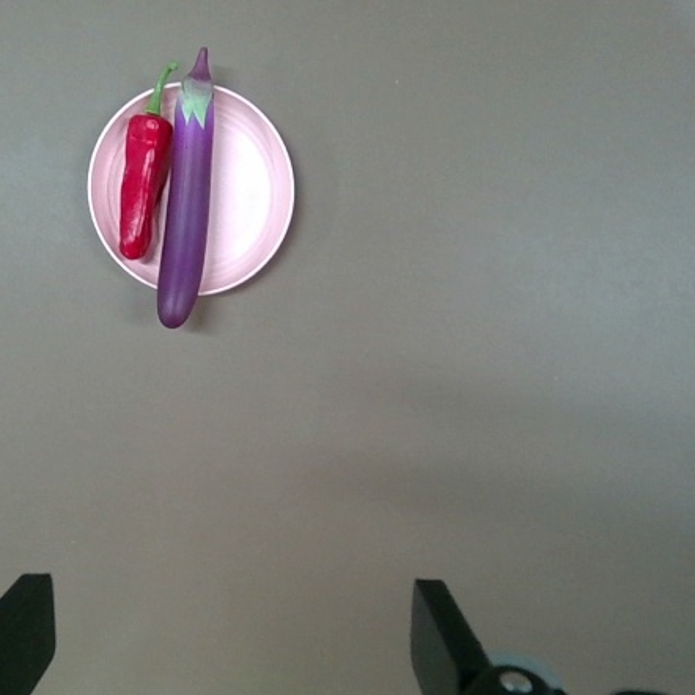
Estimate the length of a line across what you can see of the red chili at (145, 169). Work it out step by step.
Physical size: about 15.8 cm
Opposite edges: (137, 257), (154, 89)
Apparent size = sqrt((154 - 137)^2 + (257 - 89)^2) = 169 px
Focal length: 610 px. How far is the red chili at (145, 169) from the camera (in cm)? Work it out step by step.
Distance = focal length * physical size / apparent size = 610 * 15.8 / 169 = 57.0 cm
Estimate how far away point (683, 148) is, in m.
0.60
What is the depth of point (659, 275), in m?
0.62
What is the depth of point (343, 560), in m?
0.67
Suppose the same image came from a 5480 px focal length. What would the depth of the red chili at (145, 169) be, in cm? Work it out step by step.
Distance = focal length * physical size / apparent size = 5480 * 15.8 / 169 = 512.3 cm
